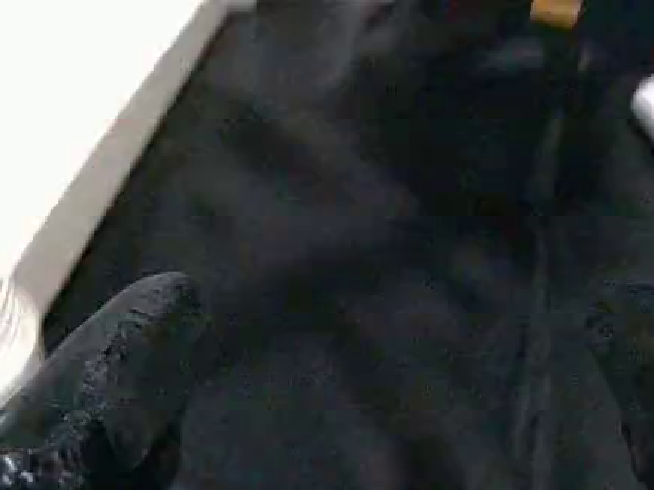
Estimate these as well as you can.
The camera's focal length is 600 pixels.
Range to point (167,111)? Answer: The camera is 34.6 cm from point (167,111).
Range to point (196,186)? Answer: The camera is 29.2 cm from point (196,186).
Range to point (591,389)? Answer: The camera is 20.9 cm from point (591,389).
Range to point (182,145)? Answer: The camera is 32.0 cm from point (182,145).
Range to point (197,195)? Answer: The camera is 28.7 cm from point (197,195).
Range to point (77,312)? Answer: The camera is 21.9 cm from point (77,312).
